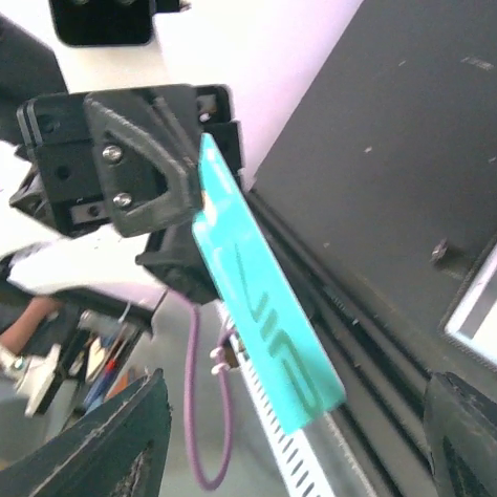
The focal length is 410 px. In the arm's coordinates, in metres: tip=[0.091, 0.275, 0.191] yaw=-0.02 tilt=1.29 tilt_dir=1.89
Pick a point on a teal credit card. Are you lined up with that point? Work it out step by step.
Teal credit card: at (300, 380)
Where the gripper would land if it went straight down: (316, 401)
Error right in the image ≈ -0.005 m
Error up in the image ≈ 0.007 m
Image right, in the arm's axes = (cos(yaw), sin(yaw)) = (cos(-0.02), sin(-0.02)) = (1.000, -0.020)
Image up, in the arm's axes = (-sin(yaw), cos(yaw)) = (0.020, 1.000)
Move = error right × image right + error up × image up = -0.005 × (1.000, -0.020) + 0.007 × (0.020, 1.000) = (-0.005, 0.007) m
Target = tip + move = (0.091, 0.275) + (-0.005, 0.007) = (0.086, 0.282) m
Length of the move = √((-0.005)² + 0.007²) = 0.009 m
Lined up (within 0.02 m)? 0.009 < 0.02, so yes
